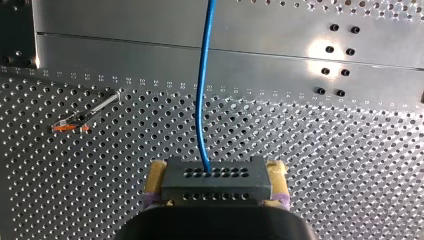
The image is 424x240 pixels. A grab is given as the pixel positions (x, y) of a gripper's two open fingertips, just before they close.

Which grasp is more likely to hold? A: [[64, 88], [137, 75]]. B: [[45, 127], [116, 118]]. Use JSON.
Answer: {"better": "B", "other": "misses"}

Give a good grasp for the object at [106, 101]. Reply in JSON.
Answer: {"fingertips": [[76, 132], [79, 108]]}

